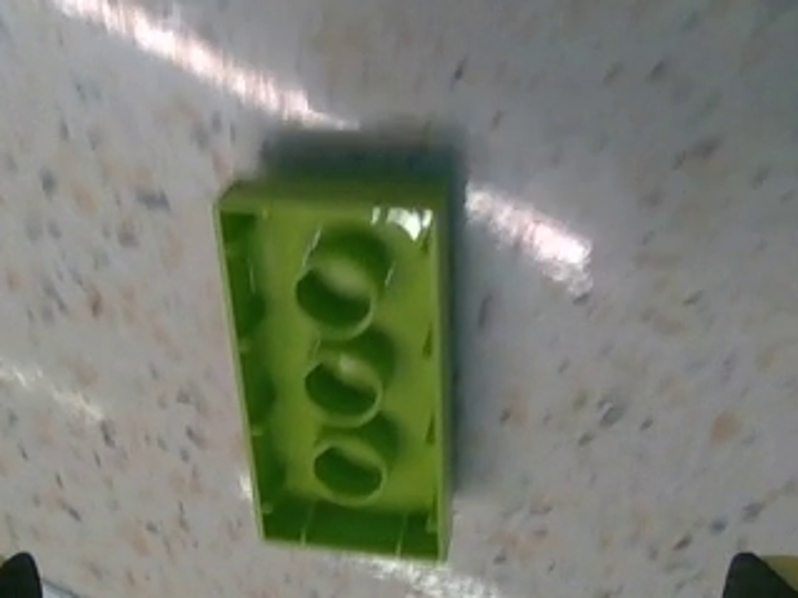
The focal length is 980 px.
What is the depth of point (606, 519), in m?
0.164
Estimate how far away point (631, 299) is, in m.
0.144
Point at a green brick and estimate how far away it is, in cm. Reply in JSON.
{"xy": [338, 266], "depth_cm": 13.8}
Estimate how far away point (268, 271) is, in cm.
14.4
